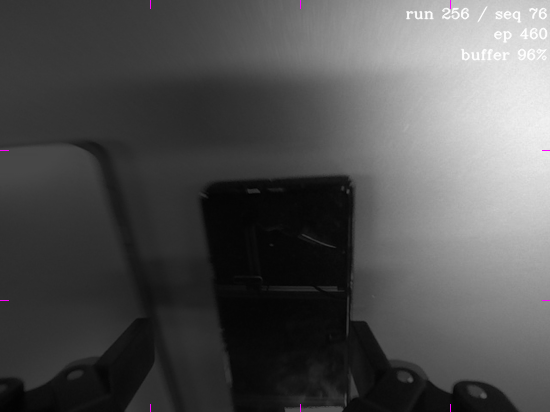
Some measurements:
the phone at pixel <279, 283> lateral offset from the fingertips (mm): right: 12
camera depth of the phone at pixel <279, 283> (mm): 155
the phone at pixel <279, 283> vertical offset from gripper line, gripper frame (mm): up: 25
